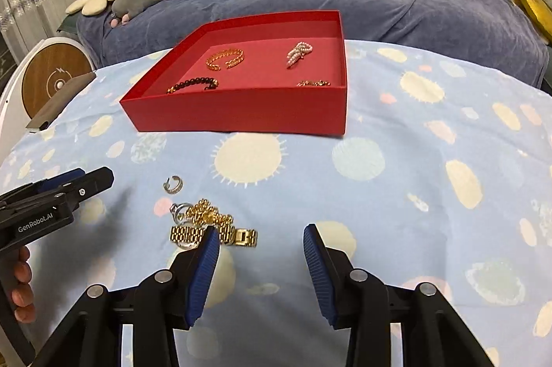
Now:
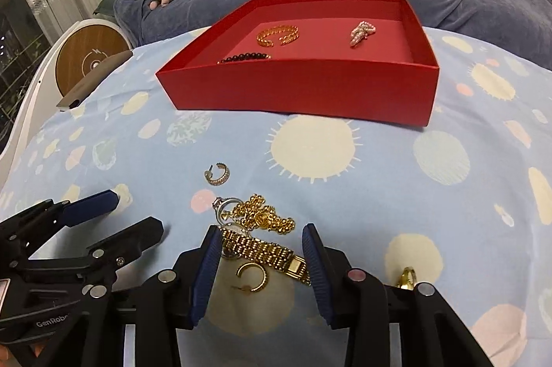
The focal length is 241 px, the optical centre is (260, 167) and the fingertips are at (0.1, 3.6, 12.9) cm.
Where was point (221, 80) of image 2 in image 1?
[174, 107]
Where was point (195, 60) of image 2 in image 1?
[153, 86]
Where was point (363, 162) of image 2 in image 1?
[287, 168]
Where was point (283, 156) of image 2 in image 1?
[224, 167]
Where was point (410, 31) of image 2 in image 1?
[339, 50]
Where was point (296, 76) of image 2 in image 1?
[231, 103]
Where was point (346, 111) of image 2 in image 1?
[275, 127]
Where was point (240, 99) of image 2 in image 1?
[189, 122]
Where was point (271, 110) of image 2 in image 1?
[215, 130]
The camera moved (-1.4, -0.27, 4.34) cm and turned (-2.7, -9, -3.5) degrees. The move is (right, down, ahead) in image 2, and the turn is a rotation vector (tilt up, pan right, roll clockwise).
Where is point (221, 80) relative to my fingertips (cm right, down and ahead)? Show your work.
In image 1: (174, 107)
Lens distortion: small
With the camera's turn undone = (174, 107) rotated by (2.7, 9, 3.5) degrees = (218, 94)
Shift in y = 94 - 80 = 14 px
Pixels from centre = 94 - 167 = -73 px
Depth = (focal length × move down - pixels from centre × move ahead) / shift = (241 × (-0.27) - (-73) × 4.34) / 14 = (-65.07 - (-316.82)) / 14 = 251.75 / 14 = 18.0 cm
Right of the camera ≈ -3.1 cm
Down from the camera ≈ -6.9 cm
From the fingertips = (right, down, depth) - fingertips = (-3.1, -6.9, 18.0) - (0.1, 3.6, 12.9) = (-3.2, -10.5, 5.1) cm
Between the fingers? no
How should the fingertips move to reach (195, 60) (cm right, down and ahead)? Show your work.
In image 1: (153, 86)
Lens distortion: large, but it mostly cancels out here
With the camera's turn undone = (153, 86) rotated by (2.7, 9, 3.5) degrees = (199, 73)
Shift in y = 73 - 60 = 13 px
Pixels from centre = 73 - 167 = -94 px
Depth = (focal length × move down - pixels from centre × move ahead) / shift = (241 × (-0.27) - (-94) × 4.34) / 13 = (-65.07 - (-407.96)) / 13 = 342.89 / 13 = 26.4 cm
Right of the camera ≈ -7.8 cm
Down from the camera ≈ -13.0 cm
From the fingertips = (right, down, depth) - fingertips = (-7.8, -13.0, 26.4) - (0.1, 3.6, 12.9) = (-7.9, -16.6, 13.5) cm
Between the fingers? no
